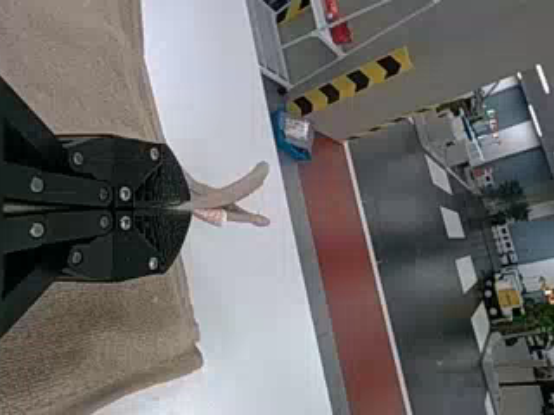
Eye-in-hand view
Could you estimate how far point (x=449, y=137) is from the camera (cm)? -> 656 centimeters
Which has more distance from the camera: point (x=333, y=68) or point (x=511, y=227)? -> point (x=511, y=227)
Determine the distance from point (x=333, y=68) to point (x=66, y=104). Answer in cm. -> 211 centimeters
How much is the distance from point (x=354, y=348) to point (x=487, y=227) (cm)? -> 1217 centimeters
